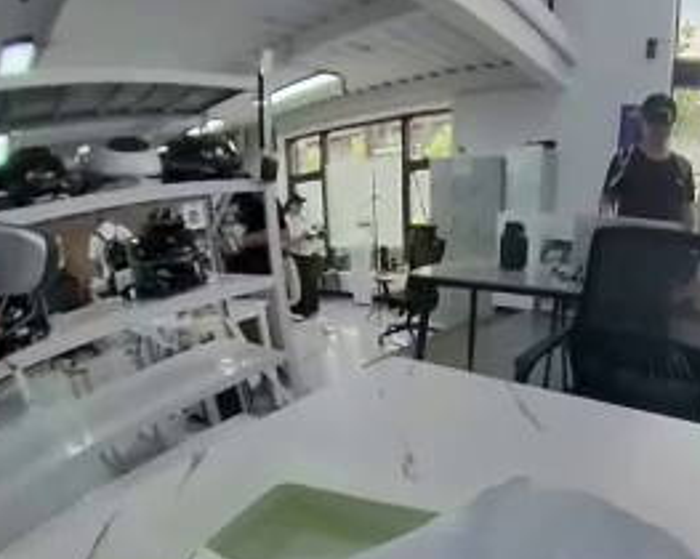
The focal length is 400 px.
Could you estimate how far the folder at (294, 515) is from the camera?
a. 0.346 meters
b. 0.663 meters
a

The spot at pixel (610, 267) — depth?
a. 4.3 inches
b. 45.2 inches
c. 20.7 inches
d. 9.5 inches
b

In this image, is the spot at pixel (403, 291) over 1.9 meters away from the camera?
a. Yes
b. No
a

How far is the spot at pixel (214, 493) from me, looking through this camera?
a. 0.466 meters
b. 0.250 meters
a

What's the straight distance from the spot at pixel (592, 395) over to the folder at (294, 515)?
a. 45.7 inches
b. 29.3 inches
a

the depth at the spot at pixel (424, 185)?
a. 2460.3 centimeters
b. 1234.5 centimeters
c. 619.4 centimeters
c

